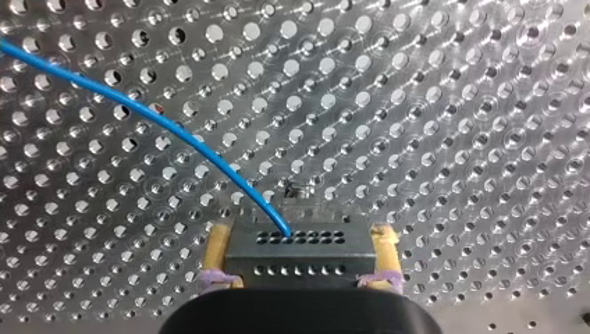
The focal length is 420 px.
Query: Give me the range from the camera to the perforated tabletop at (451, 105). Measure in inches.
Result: 9.5
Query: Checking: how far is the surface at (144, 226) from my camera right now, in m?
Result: 0.275
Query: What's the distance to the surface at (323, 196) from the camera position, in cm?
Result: 26.6
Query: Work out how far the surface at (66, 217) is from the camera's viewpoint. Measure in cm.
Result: 27.2
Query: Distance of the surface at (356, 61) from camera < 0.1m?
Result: nope
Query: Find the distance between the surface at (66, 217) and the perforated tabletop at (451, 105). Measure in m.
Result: 0.249
